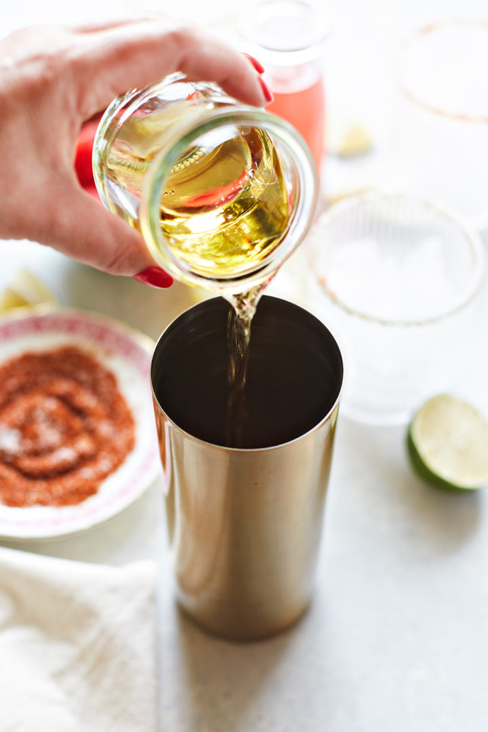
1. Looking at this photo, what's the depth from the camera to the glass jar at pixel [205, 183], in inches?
18.9 in
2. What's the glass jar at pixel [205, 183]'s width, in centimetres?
7.1 cm
